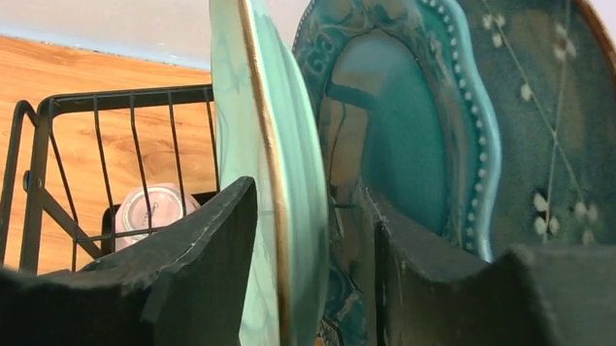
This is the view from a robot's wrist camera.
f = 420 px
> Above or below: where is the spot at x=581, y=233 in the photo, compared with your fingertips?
In the photo, the spot at x=581, y=233 is below the fingertips.
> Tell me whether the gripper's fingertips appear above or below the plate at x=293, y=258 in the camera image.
The gripper's fingertips appear above the plate at x=293, y=258 in the camera image.
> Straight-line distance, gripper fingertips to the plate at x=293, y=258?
The gap is 1.6 inches.
